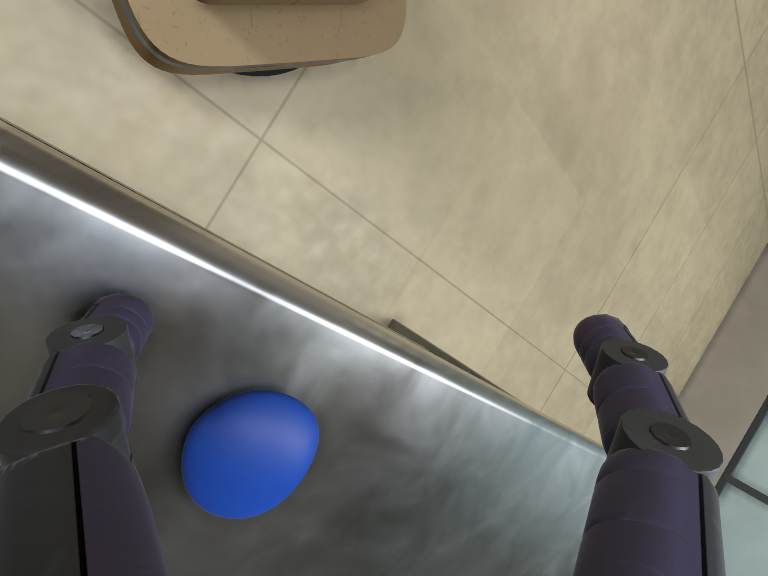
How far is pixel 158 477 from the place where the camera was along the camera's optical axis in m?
0.16

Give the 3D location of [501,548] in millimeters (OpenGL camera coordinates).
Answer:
(98, -217, -349)

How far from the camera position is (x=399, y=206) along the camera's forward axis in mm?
1226

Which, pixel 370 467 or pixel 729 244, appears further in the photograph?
pixel 729 244

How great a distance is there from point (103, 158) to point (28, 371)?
85.1cm

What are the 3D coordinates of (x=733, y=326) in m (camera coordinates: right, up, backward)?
(2.644, -0.291, -3.178)

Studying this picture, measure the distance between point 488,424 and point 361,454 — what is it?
0.10m

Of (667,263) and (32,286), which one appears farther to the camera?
(667,263)

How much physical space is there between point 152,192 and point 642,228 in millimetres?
2135

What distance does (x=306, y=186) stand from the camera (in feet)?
3.44

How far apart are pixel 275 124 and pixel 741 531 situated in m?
3.68

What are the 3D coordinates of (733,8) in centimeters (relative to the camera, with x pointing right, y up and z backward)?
(158.3, 126.6, -190.2)

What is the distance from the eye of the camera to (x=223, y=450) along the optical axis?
15.8 centimetres

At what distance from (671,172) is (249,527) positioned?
97.39 inches

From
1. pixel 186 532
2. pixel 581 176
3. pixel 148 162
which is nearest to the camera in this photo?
pixel 186 532

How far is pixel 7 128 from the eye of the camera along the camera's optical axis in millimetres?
116

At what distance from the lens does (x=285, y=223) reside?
3.445ft

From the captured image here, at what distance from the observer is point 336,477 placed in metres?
0.21

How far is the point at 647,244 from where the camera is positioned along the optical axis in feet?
7.09

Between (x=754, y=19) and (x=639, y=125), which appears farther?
(x=754, y=19)

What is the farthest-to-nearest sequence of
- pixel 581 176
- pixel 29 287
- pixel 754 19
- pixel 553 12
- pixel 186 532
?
1. pixel 754 19
2. pixel 581 176
3. pixel 553 12
4. pixel 186 532
5. pixel 29 287

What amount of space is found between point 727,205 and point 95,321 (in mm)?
3341

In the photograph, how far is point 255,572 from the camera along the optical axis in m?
0.20
